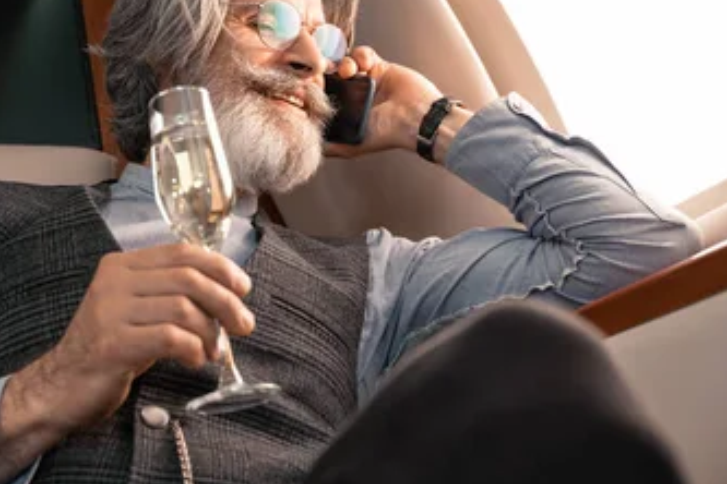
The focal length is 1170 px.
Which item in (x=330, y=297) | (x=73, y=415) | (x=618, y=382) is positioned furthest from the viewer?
(x=330, y=297)

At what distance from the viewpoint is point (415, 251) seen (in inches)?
62.1

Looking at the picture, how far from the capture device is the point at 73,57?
2.62 metres

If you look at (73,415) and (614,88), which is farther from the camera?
(614,88)

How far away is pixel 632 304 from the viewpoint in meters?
1.10

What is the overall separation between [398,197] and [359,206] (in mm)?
118

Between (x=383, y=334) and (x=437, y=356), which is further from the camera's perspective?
(x=383, y=334)

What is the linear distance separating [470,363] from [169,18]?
1149 millimetres

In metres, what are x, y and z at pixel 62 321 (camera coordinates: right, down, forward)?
(-0.31, 0.08, 1.19)

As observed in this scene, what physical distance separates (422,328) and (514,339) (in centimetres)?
88

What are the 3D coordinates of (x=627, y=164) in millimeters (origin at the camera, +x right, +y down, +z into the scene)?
(379, -111, 1724)

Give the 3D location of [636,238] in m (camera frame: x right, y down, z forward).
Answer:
(0.33, 0.00, 1.43)

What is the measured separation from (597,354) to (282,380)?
713 millimetres

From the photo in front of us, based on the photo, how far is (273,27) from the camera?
159 cm

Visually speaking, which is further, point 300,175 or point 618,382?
point 300,175

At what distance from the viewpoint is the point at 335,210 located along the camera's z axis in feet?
7.05

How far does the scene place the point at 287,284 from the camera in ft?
4.30

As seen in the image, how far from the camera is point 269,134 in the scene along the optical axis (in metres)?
1.54

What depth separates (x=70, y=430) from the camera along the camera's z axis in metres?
1.07

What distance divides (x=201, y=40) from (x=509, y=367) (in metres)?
1.12

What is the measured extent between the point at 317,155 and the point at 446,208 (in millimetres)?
341

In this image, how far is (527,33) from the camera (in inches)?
71.9

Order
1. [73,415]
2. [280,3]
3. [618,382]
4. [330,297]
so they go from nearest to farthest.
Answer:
[618,382], [73,415], [330,297], [280,3]
